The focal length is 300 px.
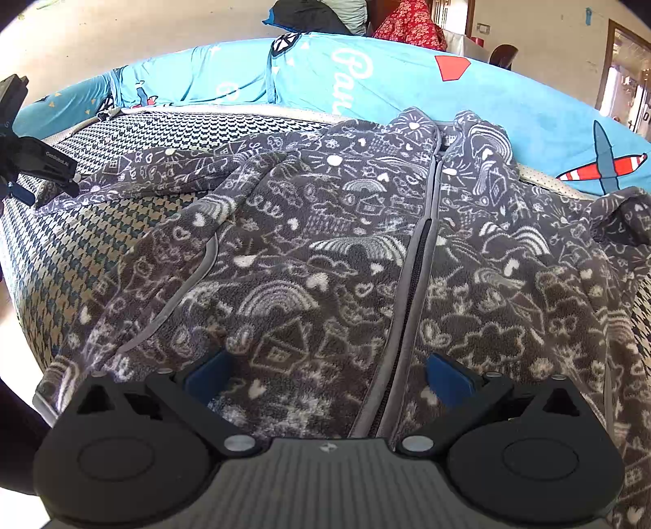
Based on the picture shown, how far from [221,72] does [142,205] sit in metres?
0.468

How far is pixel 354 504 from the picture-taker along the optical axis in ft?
0.128

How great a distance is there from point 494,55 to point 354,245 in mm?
2012

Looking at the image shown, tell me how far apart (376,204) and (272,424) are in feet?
0.726

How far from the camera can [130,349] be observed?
13.7 centimetres

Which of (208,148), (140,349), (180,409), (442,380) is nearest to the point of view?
(180,409)

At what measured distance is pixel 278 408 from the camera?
0.117m

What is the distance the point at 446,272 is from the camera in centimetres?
18.2

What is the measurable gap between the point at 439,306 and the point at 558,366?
0.079 meters

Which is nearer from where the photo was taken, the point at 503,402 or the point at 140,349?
the point at 503,402

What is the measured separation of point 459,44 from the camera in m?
1.177

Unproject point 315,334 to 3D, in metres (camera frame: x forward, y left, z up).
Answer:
(0.153, 0.006, -0.026)

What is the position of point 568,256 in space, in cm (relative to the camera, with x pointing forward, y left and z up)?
(19.0, -19.7, 2.1)

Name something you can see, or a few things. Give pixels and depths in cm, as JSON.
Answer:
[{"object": "grey doodle-print fleece jacket", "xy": [326, 252], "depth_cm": 20.9}]

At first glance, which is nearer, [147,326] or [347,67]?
[147,326]

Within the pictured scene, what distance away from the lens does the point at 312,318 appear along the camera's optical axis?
15.9cm

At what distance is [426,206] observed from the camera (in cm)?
27.5

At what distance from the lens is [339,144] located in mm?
335
